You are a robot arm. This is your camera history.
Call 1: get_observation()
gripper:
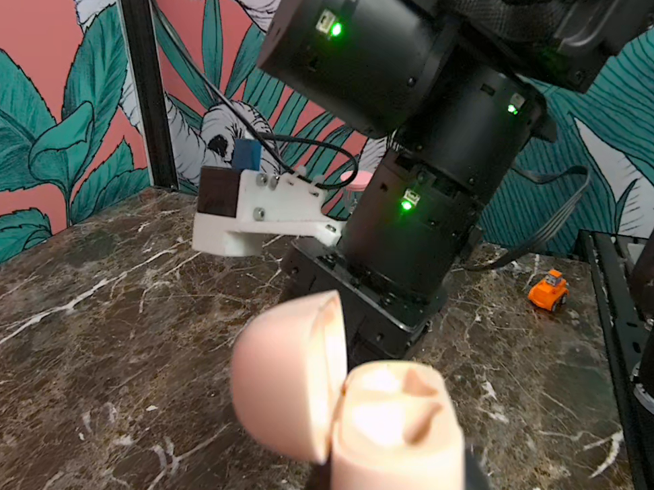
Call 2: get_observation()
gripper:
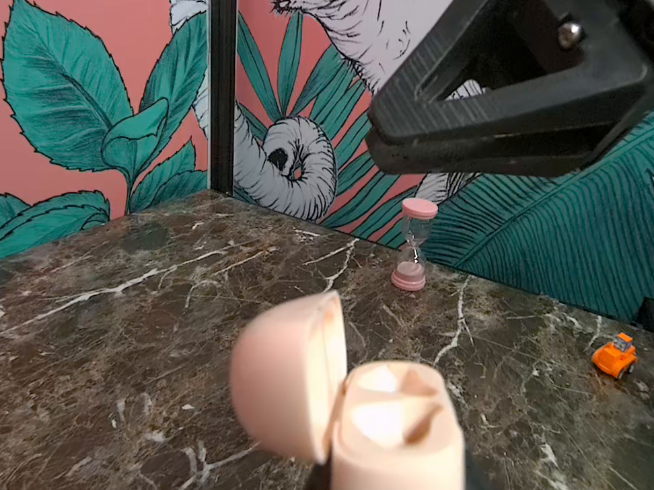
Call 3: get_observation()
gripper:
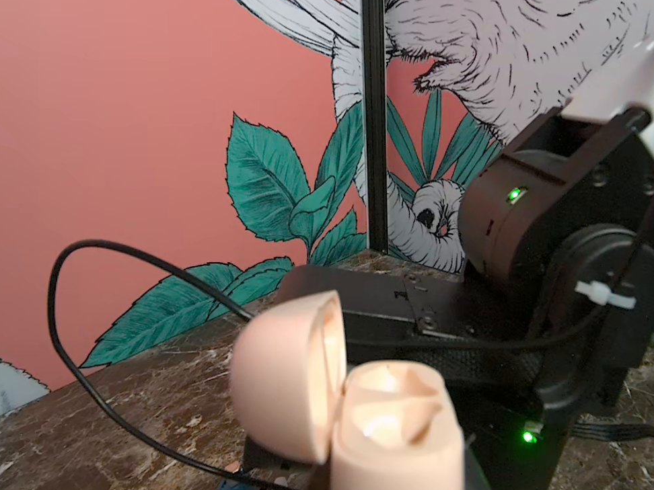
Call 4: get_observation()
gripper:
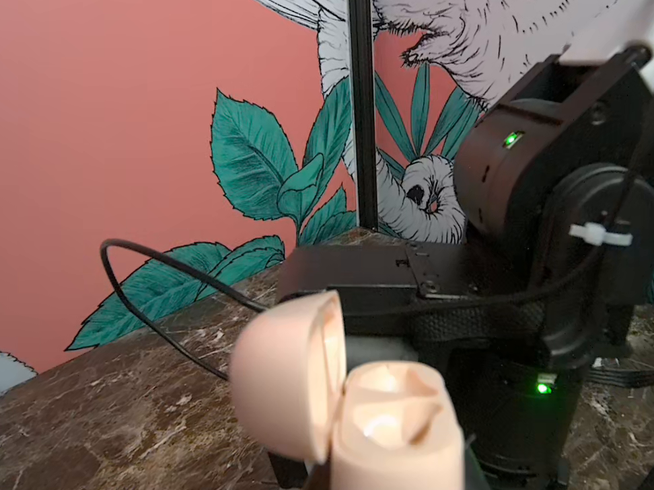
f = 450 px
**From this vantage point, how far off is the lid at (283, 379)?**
7.1 centimeters

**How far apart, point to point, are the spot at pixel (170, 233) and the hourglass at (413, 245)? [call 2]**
33.2 centimeters

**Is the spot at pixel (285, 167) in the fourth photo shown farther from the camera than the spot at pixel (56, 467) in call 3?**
yes

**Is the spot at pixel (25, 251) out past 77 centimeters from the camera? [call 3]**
no

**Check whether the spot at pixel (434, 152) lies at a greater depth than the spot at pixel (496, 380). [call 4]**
yes

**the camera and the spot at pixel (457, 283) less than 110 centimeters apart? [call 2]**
yes

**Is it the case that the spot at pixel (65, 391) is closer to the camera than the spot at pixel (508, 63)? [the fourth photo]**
yes

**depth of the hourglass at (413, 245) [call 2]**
55.7 centimeters

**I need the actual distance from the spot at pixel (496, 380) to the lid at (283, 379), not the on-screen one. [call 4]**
12.0 centimeters

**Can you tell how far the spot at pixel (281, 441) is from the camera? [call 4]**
7.3 centimeters

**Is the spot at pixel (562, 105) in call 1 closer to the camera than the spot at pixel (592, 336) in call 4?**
no

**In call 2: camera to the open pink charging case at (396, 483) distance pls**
6.4 centimeters

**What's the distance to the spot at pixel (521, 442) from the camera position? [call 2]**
36.4 centimeters

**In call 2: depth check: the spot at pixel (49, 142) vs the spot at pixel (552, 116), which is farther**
the spot at pixel (49, 142)

